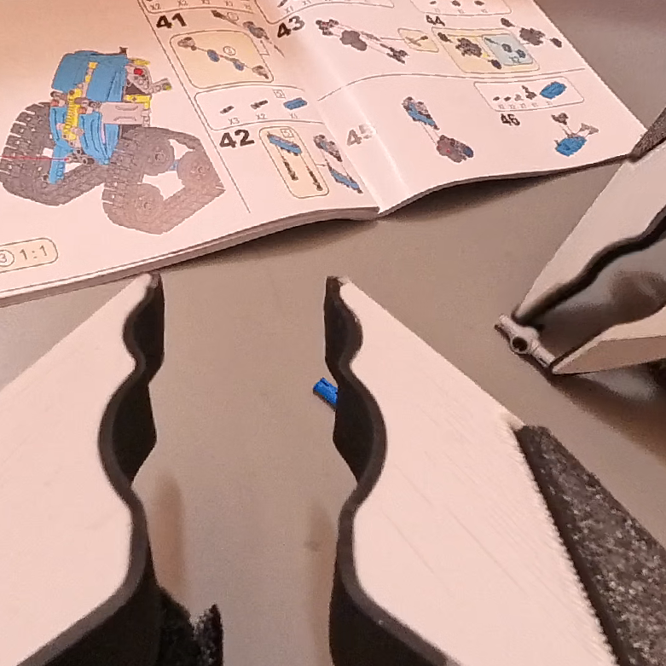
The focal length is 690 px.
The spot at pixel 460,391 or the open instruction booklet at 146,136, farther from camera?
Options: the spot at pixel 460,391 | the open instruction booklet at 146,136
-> the open instruction booklet at 146,136
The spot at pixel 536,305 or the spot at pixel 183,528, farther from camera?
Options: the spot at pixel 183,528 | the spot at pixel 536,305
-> the spot at pixel 536,305
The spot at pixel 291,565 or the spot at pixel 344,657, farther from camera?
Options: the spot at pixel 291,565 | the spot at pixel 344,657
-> the spot at pixel 291,565
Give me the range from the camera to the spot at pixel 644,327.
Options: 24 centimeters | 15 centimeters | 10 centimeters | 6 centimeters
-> 24 centimeters
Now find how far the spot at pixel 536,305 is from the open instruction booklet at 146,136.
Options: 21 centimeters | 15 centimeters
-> 15 centimeters
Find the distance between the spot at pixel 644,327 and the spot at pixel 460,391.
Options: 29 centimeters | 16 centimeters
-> 16 centimeters
